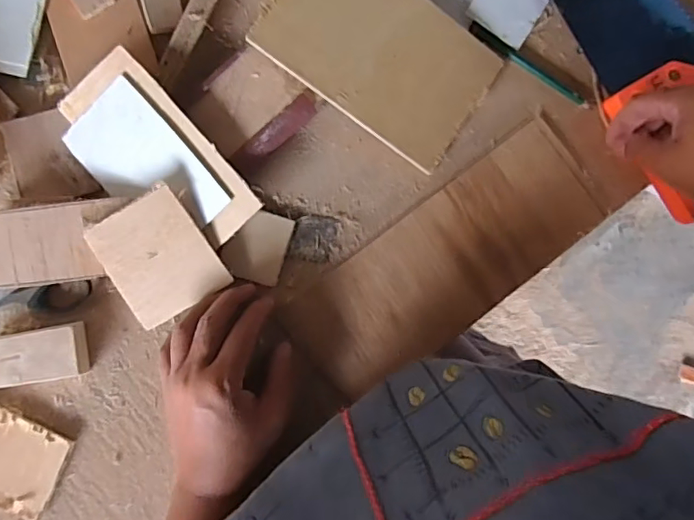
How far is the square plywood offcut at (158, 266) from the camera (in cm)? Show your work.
Edge pixels: (125, 206), (190, 308)
Physical size ≈ 9.3 cm
Size in the image = √((190 − 125)² + (308 − 206)²) = 121 px
Focal length ≈ 530 px
Distance from the camera = focal length × physical size ÷ size in the image = 530 × 9.3 ÷ 121 = 40.7 cm
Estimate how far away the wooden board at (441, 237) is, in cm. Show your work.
Edge pixels: (312, 360), (606, 145)
Physical size ≈ 29.8 cm
Size in the image = √((606 − 312)² + (360 − 145)²) = 364 px
Distance from the camera = focal length × physical size ÷ size in the image = 530 × 29.8 ÷ 364 = 43.4 cm
